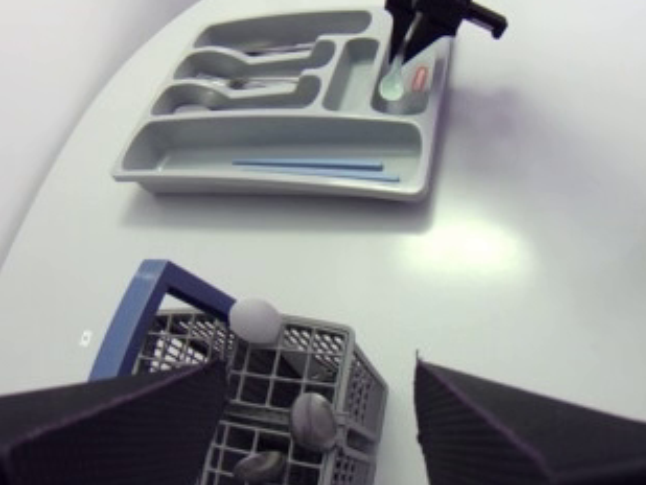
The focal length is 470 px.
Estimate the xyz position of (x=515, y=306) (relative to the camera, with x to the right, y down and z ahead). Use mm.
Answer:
(153, 51, 354)

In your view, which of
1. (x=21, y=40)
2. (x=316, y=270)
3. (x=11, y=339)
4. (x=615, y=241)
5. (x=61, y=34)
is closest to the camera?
(x=615, y=241)

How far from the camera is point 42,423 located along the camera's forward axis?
0.158 ft

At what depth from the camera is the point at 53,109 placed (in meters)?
0.698

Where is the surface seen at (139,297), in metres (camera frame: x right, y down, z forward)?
(-0.083, 0.025, 0.201)

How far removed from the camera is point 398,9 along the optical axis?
1.337 feet

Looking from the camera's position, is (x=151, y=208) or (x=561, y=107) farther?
(x=151, y=208)

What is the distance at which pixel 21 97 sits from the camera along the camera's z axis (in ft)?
2.081

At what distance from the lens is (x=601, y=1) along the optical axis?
50.2 centimetres

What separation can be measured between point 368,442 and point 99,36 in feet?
2.731

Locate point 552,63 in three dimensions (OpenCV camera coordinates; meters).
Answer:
(0.260, -0.206, 0.469)

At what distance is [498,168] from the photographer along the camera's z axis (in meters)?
0.422

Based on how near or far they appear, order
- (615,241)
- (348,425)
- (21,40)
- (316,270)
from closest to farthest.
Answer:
(348,425), (615,241), (316,270), (21,40)

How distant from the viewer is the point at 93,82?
0.772 m

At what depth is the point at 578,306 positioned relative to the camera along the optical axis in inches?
13.19

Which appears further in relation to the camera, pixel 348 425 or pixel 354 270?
pixel 354 270

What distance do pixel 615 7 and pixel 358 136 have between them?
1.346 feet

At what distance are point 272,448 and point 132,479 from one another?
0.193 m

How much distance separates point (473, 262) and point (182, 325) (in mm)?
238

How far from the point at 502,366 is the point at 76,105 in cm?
78.8

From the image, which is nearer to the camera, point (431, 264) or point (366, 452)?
point (366, 452)

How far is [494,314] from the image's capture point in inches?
14.05

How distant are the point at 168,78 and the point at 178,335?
0.417 meters
